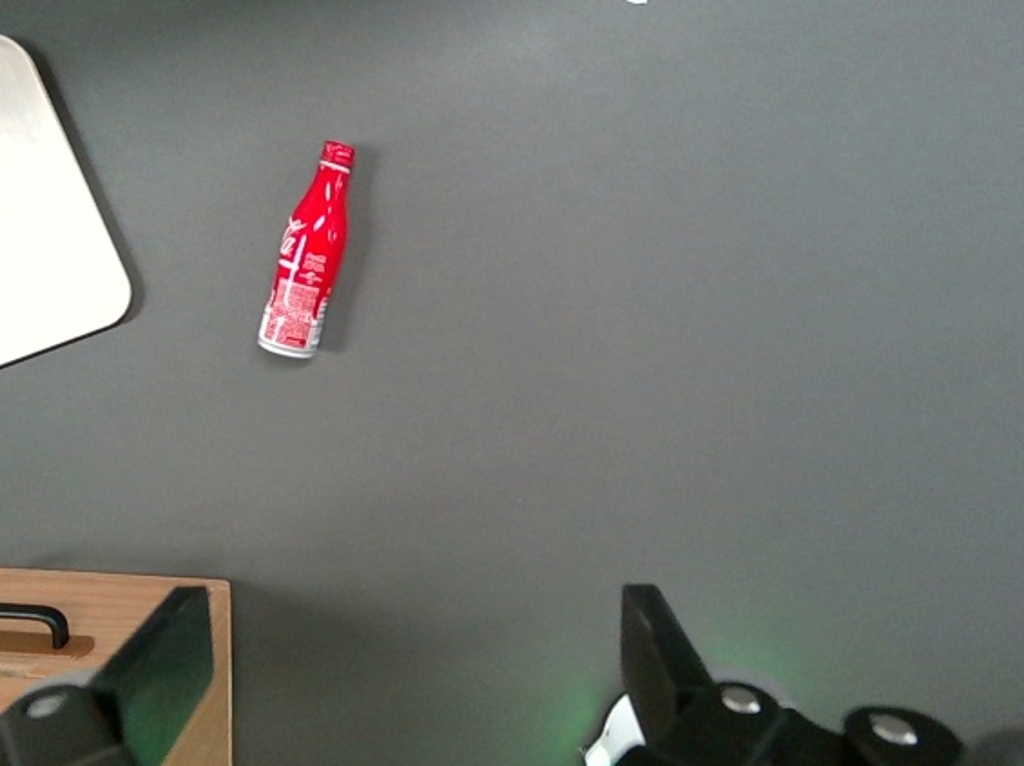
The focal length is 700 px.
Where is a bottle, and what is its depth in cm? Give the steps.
Pixel: (312, 245)
Endpoints: (283, 353), (340, 143)
Span in the image = sqrt((340 - 283)^2 + (353 - 143)^2) = 218 px
Actual span: about 18.6 cm
Distance = focal length * actual span / span in the image = 700 * 18.6 / 218 = 59.7 cm
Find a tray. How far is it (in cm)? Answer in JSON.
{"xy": [38, 281], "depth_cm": 62.9}
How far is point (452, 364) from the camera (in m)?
0.65
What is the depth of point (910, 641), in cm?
69.4
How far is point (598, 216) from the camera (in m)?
0.63
